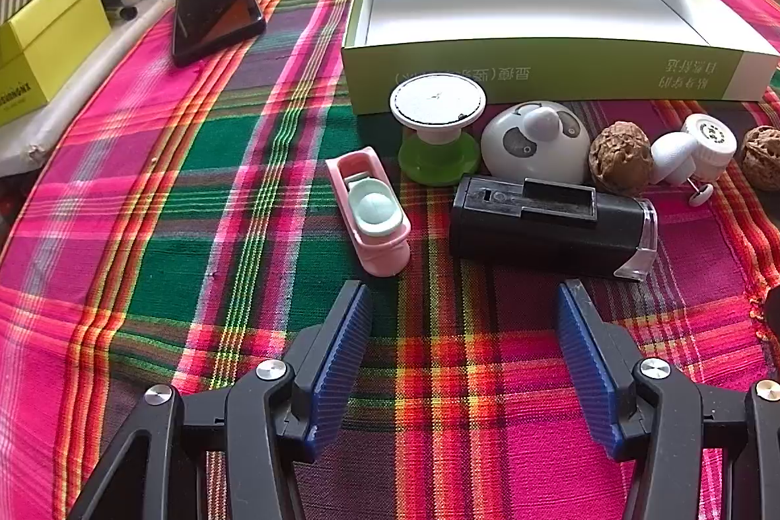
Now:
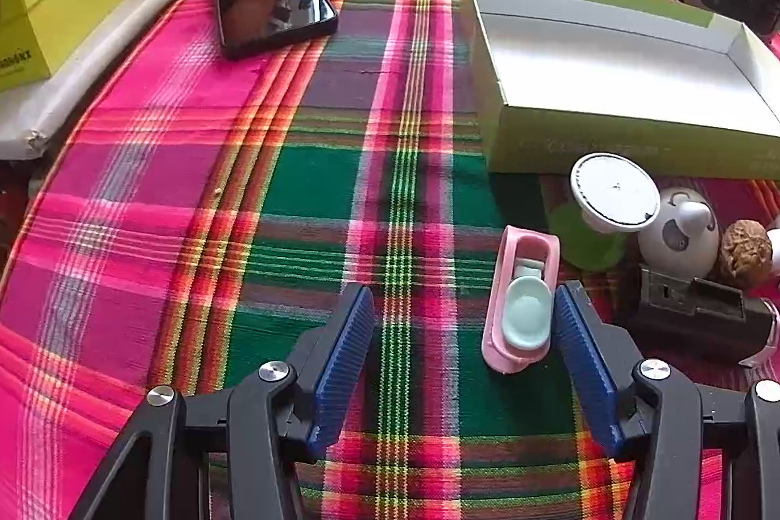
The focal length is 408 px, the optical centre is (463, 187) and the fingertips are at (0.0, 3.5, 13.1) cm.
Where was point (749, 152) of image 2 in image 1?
[654, 68]
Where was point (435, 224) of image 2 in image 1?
[303, 161]
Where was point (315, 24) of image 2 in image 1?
[245, 27]
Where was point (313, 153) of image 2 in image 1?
[224, 123]
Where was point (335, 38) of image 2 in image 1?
[262, 36]
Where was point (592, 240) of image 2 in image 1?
[432, 155]
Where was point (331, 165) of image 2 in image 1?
[236, 129]
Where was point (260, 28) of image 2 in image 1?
[202, 38]
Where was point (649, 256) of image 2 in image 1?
[492, 166]
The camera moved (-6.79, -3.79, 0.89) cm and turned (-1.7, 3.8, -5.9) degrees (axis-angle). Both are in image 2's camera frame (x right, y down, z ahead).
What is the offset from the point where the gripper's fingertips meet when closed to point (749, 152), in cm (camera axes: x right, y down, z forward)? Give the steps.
Match in image 1: (654, 68)
Lens distortion: too large to triangulate
Depth by eye: about 16.7 cm
Right of the camera: about 14.4 cm
Down from the camera: about -1.7 cm
Offset = (right, down, depth) - fingertips = (14.4, -1.7, 16.7) - (0.0, 3.5, 13.1) = (14.4, -5.2, 3.6) cm
Between the fingers? no
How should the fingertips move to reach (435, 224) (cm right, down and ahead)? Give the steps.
Match in image 1: (303, 161)
Lens distortion: small
Corrected for the turn = (303, 161) rotated by (1.7, -3.8, 5.9) degrees = (275, 130)
Disparity in x = 275 - 435 = -160 px
Pixels from centre = 275 - 463 = -188 px
Depth = (focal length * move right - pixels from centre * move ahead) / disparity = (408 * (-6.79) - (-188) * 0.89) / (-160) = (-2770.32 - (-167.32)) / (-160) = -2603 / (-160) = 16.3 cm
Right of the camera = (x - centre x) * depth / focal length = (435 - 463) * 16.3 / 408 = -1.1 cm
Down from the camera = (y - centre y) * depth / focal length = (224 - 187) * 16.3 / 408 = 1.5 cm
Offset = (right, down, depth) - fingertips = (-1.1, 1.5, 16.3) - (0.0, 3.5, 13.1) = (-1.1, -2.0, 3.2) cm
Between the fingers? no
